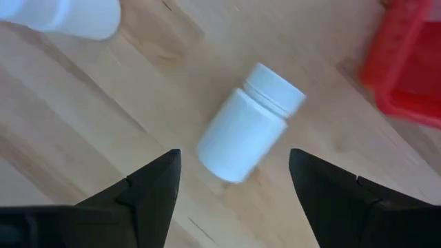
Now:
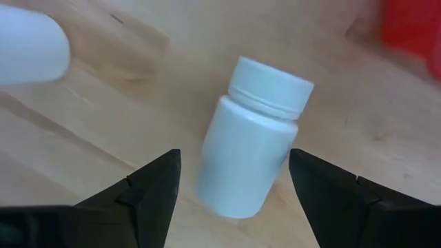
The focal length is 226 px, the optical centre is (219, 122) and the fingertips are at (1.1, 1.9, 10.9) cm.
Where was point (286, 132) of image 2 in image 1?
[279, 126]
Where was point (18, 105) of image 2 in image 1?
[59, 53]
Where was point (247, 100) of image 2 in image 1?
[257, 95]
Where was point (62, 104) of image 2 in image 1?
[100, 62]
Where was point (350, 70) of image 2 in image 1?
[333, 93]
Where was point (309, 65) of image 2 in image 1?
[305, 81]
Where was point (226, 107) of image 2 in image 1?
[240, 97]
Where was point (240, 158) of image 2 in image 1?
[241, 137]
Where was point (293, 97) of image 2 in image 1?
[289, 101]
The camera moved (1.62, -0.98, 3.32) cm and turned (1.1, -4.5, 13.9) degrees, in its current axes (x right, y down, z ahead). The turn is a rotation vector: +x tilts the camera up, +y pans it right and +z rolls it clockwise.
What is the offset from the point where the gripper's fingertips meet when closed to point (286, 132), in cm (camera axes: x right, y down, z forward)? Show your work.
Match in image 1: (279, 126)
Lens distortion: small
Without the rotation = (279, 126) rotated by (-1.1, 4.5, -13.9) degrees = (298, 113)
Disparity in y = 113 - 132 = -19 px
Pixels from centre = 113 - 122 = -9 px
Depth = (focal length * move down - pixels from centre * move ahead) / disparity = (226 * (-0.98) - (-9) * 3.32) / (-19) = (-221.48 - (-29.88)) / (-19) = -191.6 / (-19) = 10.1 cm
Right of the camera = (x - centre x) * depth / focal length = (286 - 219) * 10.1 / 226 = 3.0 cm
Down from the camera = (y - centre y) * depth / focal length = (132 - 122) * 10.1 / 226 = 0.4 cm
From the fingertips = (right, down, depth) - fingertips = (3.0, 0.4, 10.1) - (1.1, 1.9, 10.9) = (1.9, -1.5, -0.8) cm
Is that point where the fingertips would close? maybe
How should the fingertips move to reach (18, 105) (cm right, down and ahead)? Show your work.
Match in image 1: (59, 53)
Lens distortion: small
Without the rotation = (59, 53) rotated by (-1.1, 4.5, -13.9) degrees = (74, 97)
Disparity in x = 74 - 18 = 56 px
Pixels from centre = 74 - 219 = -145 px
Depth = (focal length * move right - pixels from centre * move ahead) / disparity = (226 * 1.62 - (-145) * 3.32) / 56 = (366.12 - (-481.4)) / 56 = 847.52 / 56 = 15.1 cm
Right of the camera ≈ -13.6 cm
Down from the camera ≈ -1.1 cm
From the fingertips = (right, down, depth) - fingertips = (-13.6, -1.1, 15.1) - (1.1, 1.9, 10.9) = (-14.7, -3.0, 4.2) cm
Is that point where the fingertips would close? no
